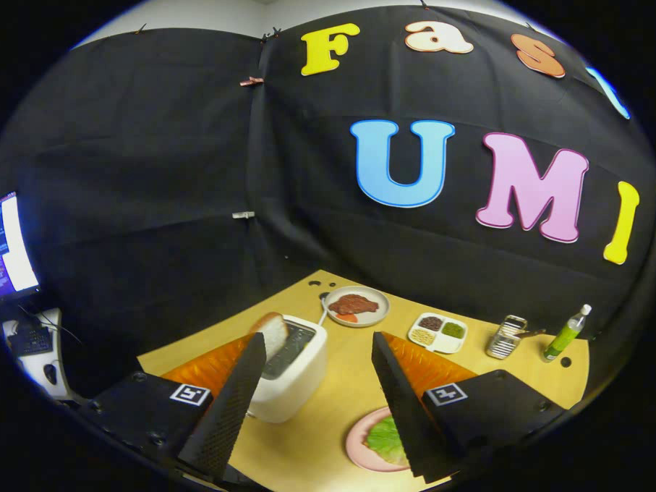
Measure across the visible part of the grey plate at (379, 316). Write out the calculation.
Actual size ~ 20.8 cm
Opposite edges: (322, 306), (389, 306)
Size in pixels = 389 - 322 = 67 px
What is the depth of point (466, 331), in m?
0.523
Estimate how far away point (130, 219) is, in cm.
62.2
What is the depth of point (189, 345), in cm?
50.2
